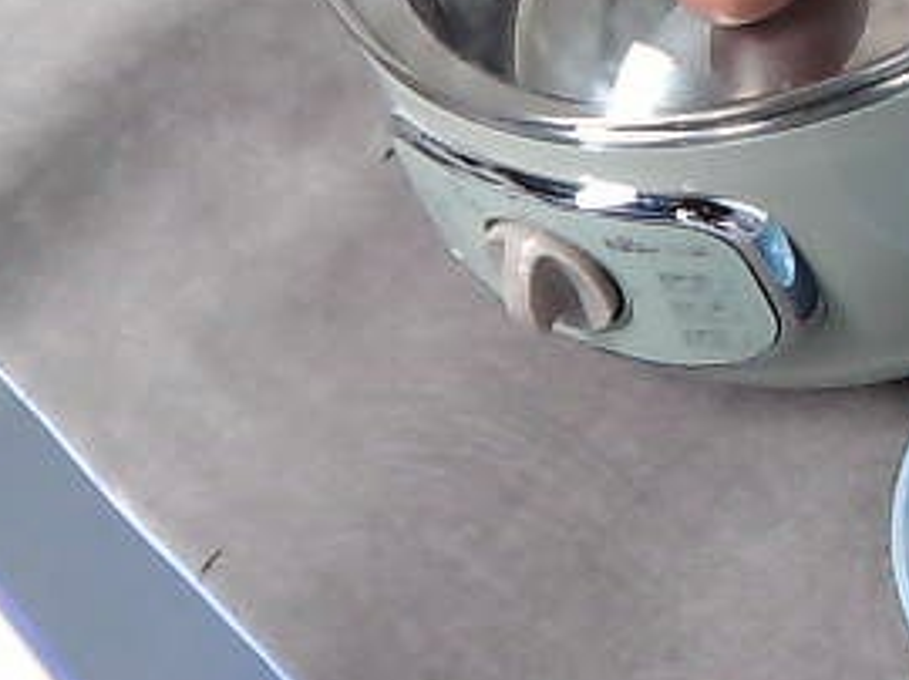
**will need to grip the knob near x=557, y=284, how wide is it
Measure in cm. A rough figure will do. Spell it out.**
Three centimetres.

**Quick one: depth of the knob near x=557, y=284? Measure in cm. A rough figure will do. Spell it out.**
Thirty-eight centimetres.

